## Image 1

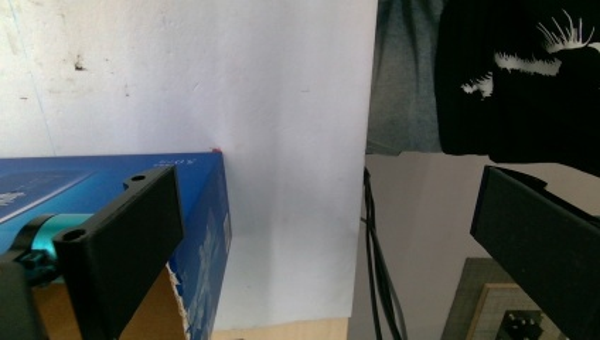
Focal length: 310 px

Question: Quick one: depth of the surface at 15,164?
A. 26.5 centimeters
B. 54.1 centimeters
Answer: A.

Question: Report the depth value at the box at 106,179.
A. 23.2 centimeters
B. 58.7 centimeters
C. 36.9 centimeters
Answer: A.

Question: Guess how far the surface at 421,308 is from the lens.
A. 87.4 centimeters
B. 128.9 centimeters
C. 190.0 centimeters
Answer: B.

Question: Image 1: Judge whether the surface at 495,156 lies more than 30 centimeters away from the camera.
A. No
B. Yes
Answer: B.

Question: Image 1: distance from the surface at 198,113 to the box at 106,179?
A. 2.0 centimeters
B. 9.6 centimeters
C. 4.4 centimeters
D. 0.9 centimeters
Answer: B.

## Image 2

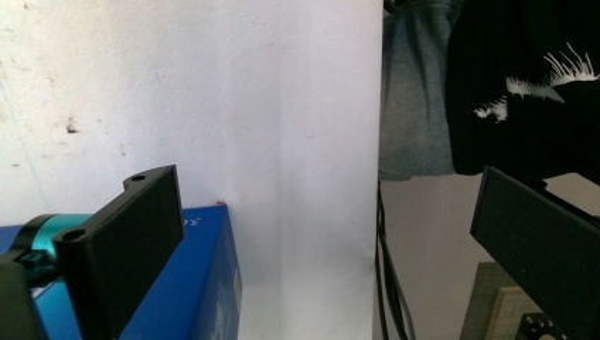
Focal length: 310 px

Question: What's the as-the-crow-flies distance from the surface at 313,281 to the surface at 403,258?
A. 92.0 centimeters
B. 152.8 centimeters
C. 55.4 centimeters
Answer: A.

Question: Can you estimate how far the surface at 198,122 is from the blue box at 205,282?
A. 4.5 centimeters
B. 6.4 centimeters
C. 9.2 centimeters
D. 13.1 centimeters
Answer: D.

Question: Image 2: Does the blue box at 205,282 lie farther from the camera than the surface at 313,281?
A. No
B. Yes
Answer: A.

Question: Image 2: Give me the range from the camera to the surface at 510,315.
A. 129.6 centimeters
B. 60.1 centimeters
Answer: A.

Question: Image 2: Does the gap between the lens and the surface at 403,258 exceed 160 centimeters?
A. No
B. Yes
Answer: A.

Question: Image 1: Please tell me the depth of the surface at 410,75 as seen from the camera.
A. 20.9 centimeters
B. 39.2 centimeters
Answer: B.

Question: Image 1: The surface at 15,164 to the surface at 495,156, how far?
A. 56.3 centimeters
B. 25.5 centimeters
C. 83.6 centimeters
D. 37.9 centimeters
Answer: A.

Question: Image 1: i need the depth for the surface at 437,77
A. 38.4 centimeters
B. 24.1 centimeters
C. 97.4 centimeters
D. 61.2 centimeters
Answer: A.

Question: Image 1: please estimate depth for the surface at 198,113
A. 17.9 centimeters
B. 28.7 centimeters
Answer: B.

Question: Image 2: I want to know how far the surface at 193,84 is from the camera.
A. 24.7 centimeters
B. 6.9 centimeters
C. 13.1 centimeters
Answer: A.

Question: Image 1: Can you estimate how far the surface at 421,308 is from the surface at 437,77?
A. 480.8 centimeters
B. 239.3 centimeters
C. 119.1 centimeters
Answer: C.

